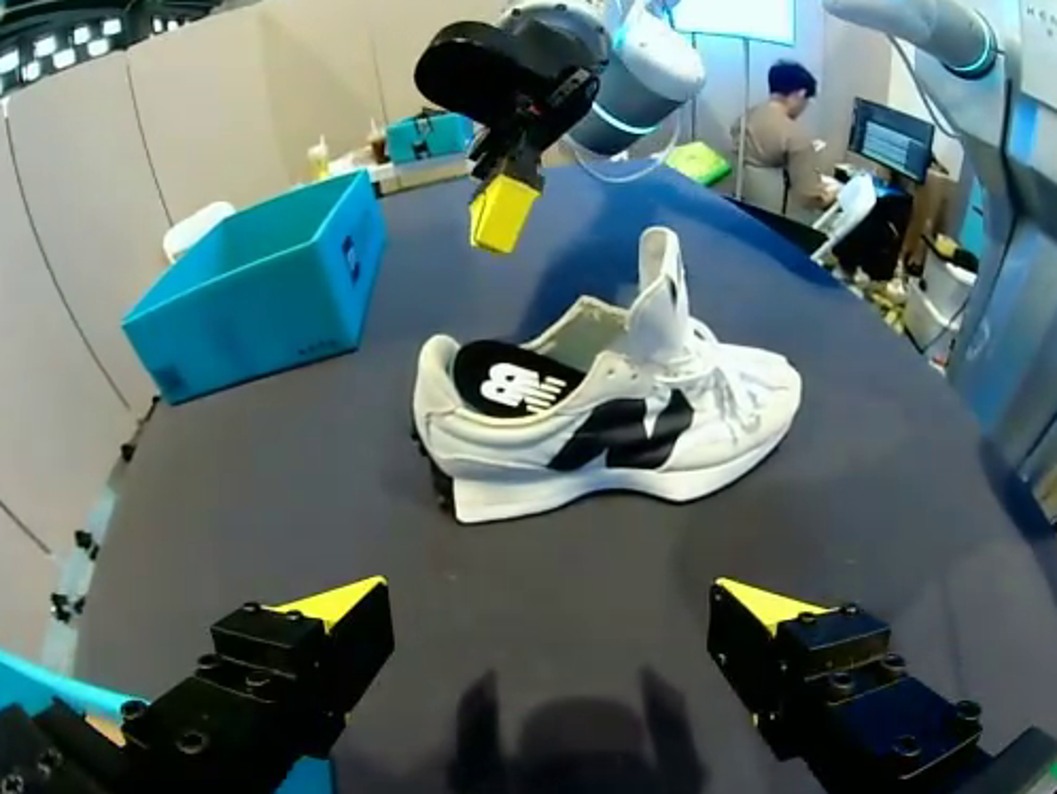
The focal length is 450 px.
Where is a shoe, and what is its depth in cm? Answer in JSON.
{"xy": [627, 400], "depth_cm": 26.3}
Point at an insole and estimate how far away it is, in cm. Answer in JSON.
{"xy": [508, 383], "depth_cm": 28.1}
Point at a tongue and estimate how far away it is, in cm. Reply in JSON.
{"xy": [659, 315], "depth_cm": 23.1}
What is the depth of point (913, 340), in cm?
165.1
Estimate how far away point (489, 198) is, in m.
0.22
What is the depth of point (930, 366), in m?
0.39
